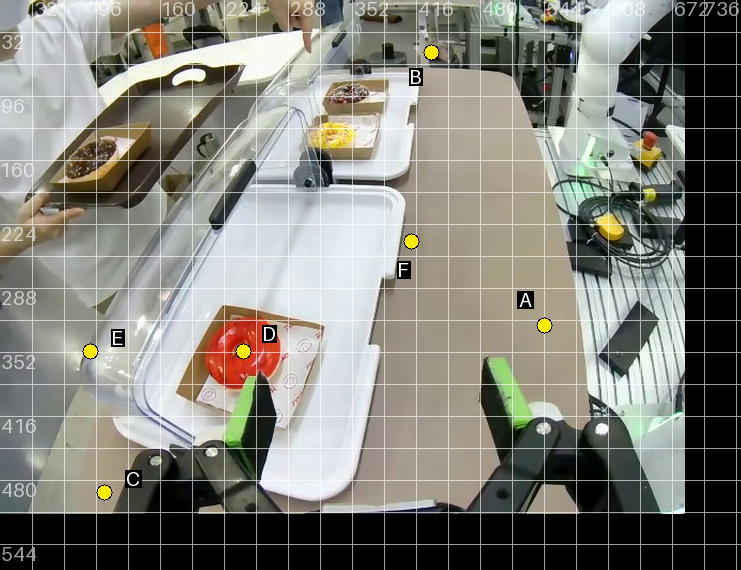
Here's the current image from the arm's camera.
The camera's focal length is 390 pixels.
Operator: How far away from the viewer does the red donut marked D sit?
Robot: Estimated at 432 millimetres.
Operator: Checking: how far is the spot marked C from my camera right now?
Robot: It's roughly 350 millimetres from the lens.
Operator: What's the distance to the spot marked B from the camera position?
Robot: It's roughly 2241 millimetres from the lens.
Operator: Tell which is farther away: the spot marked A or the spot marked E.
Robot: The spot marked A is deeper.
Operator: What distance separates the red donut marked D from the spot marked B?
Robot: About 2432 millimetres apart.
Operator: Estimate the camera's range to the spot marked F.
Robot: Roughly 556 millimetres from the viewpoint.
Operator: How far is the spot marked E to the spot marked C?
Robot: Somewhere around 220 millimetres.
